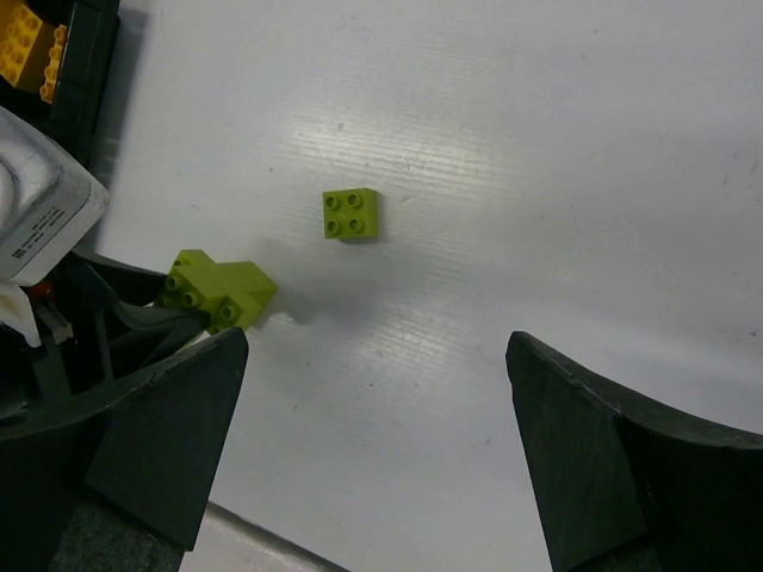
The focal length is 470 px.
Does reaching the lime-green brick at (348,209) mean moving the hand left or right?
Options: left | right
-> left
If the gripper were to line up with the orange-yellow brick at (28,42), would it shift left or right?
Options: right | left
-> left
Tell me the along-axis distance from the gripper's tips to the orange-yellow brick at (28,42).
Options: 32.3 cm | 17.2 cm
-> 32.3 cm
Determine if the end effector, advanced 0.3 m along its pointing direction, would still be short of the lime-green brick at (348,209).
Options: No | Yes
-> No
